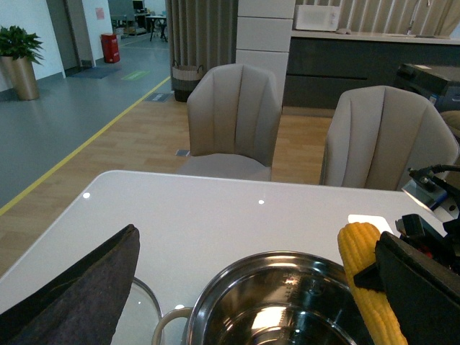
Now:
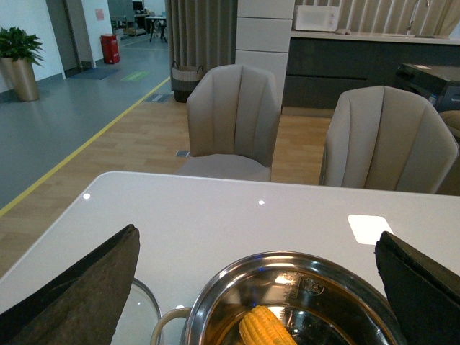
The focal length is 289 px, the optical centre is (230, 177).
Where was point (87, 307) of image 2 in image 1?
on the gripper
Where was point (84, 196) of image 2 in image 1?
[84, 195]
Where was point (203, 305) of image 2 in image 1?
[205, 305]
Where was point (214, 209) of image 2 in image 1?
[215, 208]
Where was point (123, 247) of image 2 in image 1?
on the gripper
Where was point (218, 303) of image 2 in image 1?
[219, 303]
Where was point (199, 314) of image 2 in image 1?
[200, 314]
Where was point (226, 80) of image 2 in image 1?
[227, 79]
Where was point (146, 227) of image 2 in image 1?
[146, 227]
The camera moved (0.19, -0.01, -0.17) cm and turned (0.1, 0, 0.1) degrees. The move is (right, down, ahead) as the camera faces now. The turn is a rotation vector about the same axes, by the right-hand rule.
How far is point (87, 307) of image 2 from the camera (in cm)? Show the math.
Same point in image 1: it moves with the camera, so can't triangulate
Depth ≈ 7.1 cm
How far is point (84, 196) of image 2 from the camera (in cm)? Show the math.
Same point in image 1: (84, 195)
Lens distortion: small
With the camera's turn undone = (84, 195) rotated by (-0.1, 0, -0.1) degrees = (84, 196)
Disparity in x = 84 - 84 = 0 px, too small to triangulate
Depth ≈ 73.3 cm
